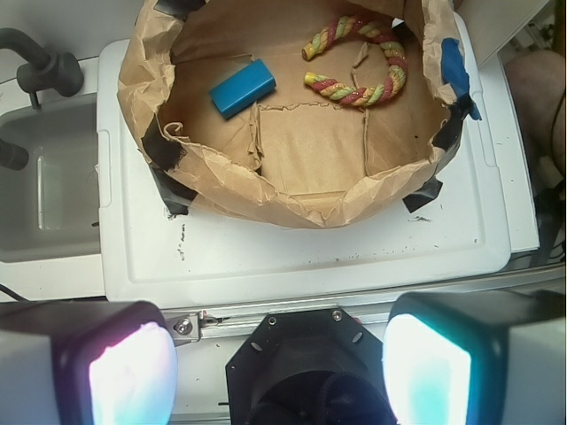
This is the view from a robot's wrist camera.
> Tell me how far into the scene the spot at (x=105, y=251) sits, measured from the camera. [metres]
In camera coordinates, the spot at (x=105, y=251) has a depth of 0.287 metres.
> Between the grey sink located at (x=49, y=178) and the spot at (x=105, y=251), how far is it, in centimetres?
The straight-line distance between the spot at (x=105, y=251) and the grey sink located at (x=49, y=178) is 14.4 centimetres.
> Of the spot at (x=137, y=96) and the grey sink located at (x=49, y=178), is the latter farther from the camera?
yes
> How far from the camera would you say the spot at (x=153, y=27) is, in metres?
Looking through the camera, the spot at (x=153, y=27) is about 0.194 metres away.
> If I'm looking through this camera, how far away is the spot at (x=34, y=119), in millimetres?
The depth of the spot at (x=34, y=119) is 328 millimetres.
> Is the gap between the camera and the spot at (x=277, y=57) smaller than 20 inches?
yes
